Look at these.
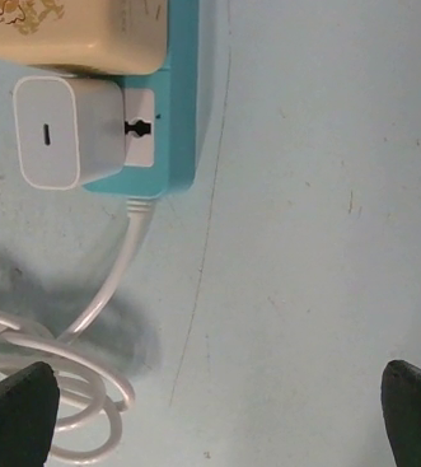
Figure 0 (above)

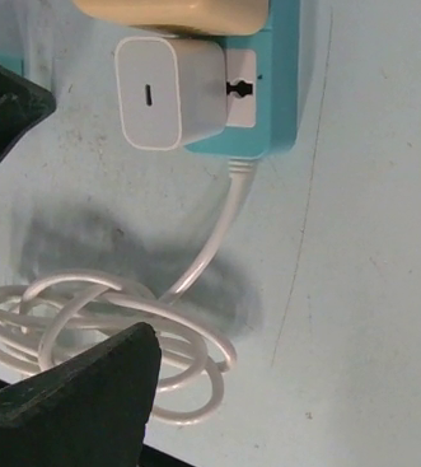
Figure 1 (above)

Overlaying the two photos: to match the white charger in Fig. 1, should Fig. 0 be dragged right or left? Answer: right
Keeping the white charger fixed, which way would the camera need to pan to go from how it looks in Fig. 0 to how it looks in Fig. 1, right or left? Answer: left
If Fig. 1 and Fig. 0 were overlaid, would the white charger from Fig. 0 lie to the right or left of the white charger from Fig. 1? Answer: left
